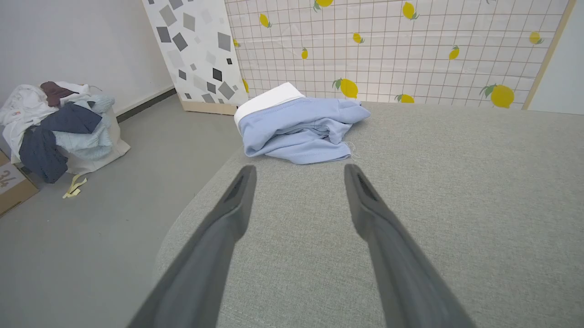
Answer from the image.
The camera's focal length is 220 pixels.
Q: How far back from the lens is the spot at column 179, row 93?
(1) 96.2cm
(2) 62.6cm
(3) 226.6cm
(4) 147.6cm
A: 4
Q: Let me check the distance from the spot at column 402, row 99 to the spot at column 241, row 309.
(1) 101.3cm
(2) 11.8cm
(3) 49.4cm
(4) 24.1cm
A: 1
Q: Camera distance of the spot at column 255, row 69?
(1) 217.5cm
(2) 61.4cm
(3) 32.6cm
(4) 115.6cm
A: 4
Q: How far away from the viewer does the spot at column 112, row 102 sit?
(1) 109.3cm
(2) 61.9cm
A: 1
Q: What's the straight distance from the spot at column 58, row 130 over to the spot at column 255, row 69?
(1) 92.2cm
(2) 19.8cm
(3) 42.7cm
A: 1
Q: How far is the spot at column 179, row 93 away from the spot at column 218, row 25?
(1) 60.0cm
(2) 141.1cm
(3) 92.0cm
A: 1
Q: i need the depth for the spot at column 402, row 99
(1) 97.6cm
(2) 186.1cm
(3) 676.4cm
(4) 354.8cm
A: 1
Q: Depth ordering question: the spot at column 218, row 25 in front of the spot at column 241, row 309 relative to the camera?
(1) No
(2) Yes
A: 1
